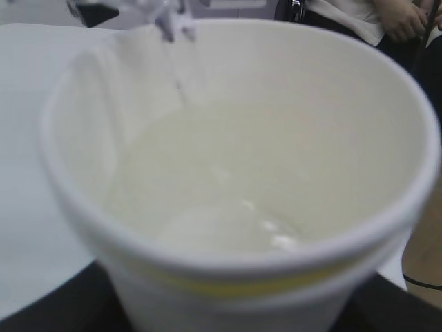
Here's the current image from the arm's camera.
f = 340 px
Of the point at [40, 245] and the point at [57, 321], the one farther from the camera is the point at [40, 245].
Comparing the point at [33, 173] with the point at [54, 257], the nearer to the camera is the point at [54, 257].
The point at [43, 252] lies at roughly ten inches from the camera.
